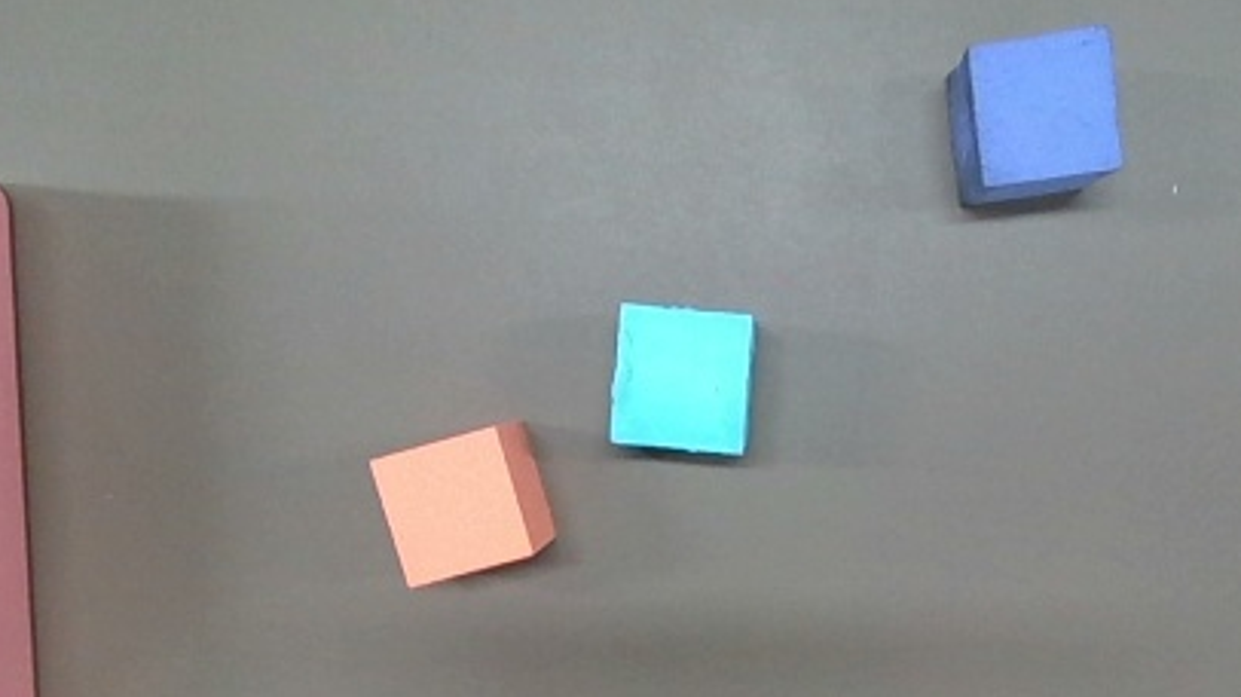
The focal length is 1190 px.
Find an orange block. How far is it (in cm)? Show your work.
Location: (466, 499)
Edge pixels: (446, 438), (482, 568)
Size in the image = √((482 - 446)² + (568 - 438)²) = 135 px
Actual size ≈ 5.9 cm
Distance from the camera = focal length · actual size / size in the image = 1190 · 5.9 / 135 = 52.0 cm
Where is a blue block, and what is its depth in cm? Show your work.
Location: (1037, 132)
Edge pixels: (1023, 39), (1046, 194)
Size in the image = √((1046 - 1023)² + (194 - 39)²) = 157 px
Actual size ≈ 6.3 cm
Distance from the camera = focal length · actual size / size in the image = 1190 · 6.3 / 157 = 47.8 cm
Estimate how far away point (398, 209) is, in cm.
56.5
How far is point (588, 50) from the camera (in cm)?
55.1
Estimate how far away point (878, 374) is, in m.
0.567
